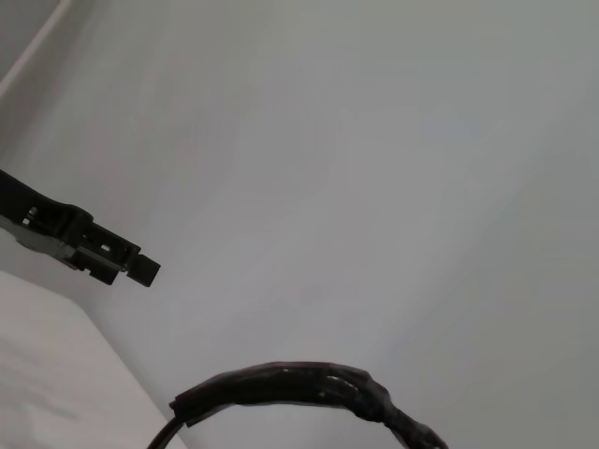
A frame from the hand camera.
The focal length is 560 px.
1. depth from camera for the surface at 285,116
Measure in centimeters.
68
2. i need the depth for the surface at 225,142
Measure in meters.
0.73
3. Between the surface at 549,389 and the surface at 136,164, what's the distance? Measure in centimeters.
63
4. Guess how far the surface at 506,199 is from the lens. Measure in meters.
0.48
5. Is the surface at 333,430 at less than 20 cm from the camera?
No.
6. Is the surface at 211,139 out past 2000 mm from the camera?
No.
